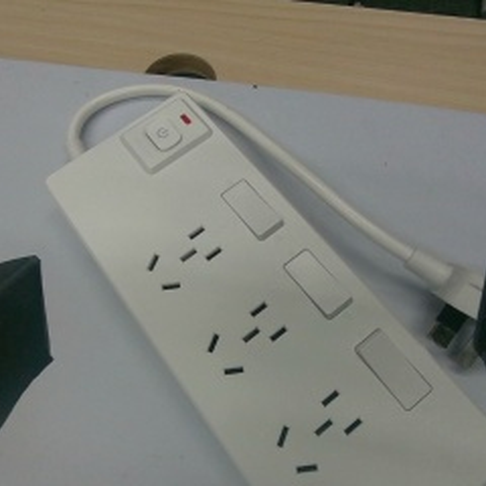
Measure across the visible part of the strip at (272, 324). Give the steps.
True size ≈ 8.2 cm
Opposite edges: (193, 397), (341, 262)
Apparent size = √((341 - 193)² + (397 - 262)²) = 200 px
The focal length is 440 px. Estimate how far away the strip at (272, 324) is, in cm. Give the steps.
Distance from the camera = focal length · true size / apparent size = 440 · 8.2 / 200 = 18.0 cm
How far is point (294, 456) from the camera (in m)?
0.16
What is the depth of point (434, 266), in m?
0.18
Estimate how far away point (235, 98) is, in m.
0.25
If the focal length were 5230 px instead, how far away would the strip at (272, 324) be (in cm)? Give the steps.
Distance from the camera = focal length · true size / apparent size = 5230 · 8.2 / 200 = 214.4 cm
